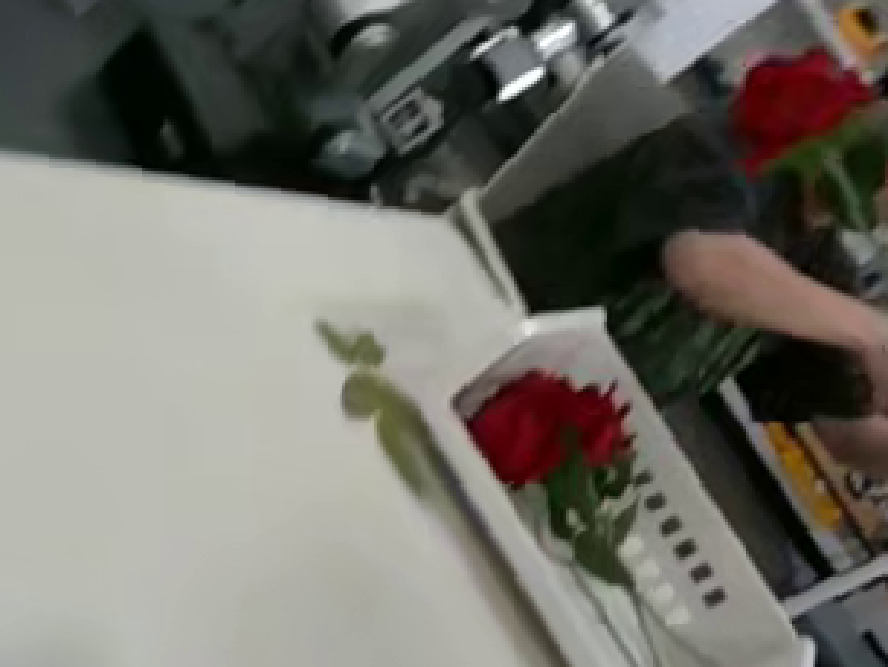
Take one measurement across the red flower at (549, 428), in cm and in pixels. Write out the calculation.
Actual size ≈ 8.3 cm
Edge pixels: (534, 371), (559, 466)
Size in pixels = √((559 - 534)² + (466 - 371)²) = 98 px
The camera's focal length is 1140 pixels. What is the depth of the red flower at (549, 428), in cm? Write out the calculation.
Distance from the camera = focal length × actual size / size in pixels = 1140 × 8.3 / 98 = 96.6 cm
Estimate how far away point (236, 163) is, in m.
2.50
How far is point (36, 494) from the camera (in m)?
0.53
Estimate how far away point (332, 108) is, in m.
2.55
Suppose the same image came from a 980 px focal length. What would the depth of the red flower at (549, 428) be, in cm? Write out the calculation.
Distance from the camera = focal length × actual size / size in pixels = 980 × 8.3 / 98 = 83.0 cm
